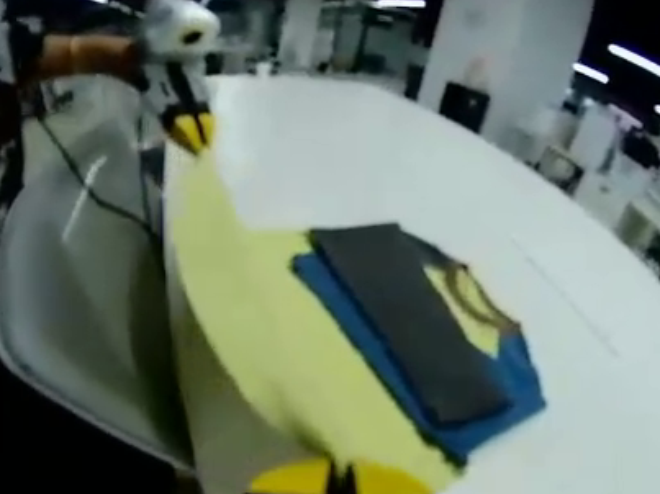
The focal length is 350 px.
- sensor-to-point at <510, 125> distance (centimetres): 275
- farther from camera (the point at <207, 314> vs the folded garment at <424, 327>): folded garment at <424, 327>
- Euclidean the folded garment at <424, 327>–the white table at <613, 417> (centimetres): 28
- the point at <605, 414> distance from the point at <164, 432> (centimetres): 47
